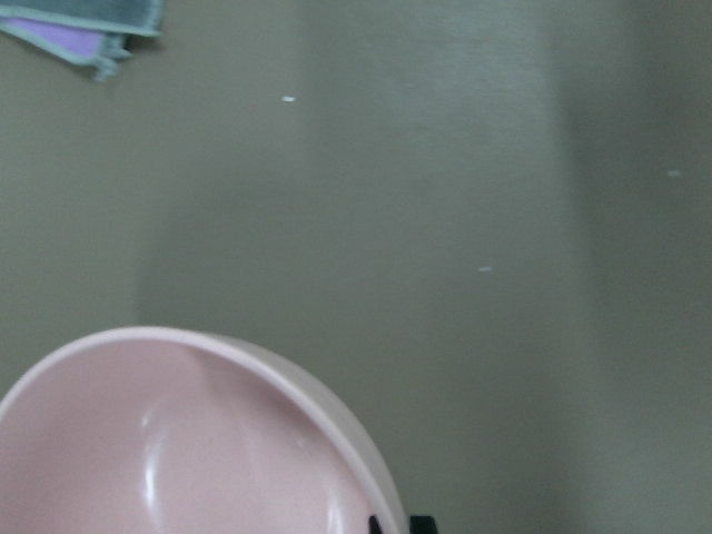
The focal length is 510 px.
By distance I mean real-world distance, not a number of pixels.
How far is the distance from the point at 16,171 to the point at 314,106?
0.602 ft

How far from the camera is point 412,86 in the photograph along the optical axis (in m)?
0.251

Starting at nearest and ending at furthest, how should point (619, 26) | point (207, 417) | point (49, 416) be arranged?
point (49, 416) < point (207, 417) < point (619, 26)

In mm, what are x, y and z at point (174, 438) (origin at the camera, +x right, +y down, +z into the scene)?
(-75, 71, 211)

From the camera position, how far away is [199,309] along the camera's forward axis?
0.891 feet

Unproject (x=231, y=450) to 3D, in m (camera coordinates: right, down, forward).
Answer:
(-0.051, 0.076, 0.211)

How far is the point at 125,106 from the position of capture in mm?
285

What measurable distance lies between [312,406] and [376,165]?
126 mm

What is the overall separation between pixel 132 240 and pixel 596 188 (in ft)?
0.777

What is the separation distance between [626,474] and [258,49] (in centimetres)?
26.9

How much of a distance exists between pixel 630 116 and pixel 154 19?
246 millimetres

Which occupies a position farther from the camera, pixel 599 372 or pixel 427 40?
pixel 427 40

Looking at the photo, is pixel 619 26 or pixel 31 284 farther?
pixel 31 284

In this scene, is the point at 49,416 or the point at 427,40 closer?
the point at 49,416

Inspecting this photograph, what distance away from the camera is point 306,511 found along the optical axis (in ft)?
0.675

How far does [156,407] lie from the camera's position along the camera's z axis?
0.683ft

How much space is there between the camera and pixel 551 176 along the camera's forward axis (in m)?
0.236

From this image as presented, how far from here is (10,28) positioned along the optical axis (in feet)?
0.969

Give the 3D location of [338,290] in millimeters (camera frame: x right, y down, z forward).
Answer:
(-9, 13, 256)

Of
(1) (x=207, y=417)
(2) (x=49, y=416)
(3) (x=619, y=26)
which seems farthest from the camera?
(3) (x=619, y=26)

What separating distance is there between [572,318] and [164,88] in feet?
0.788

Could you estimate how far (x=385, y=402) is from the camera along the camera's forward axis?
249 mm

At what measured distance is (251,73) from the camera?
0.269 metres
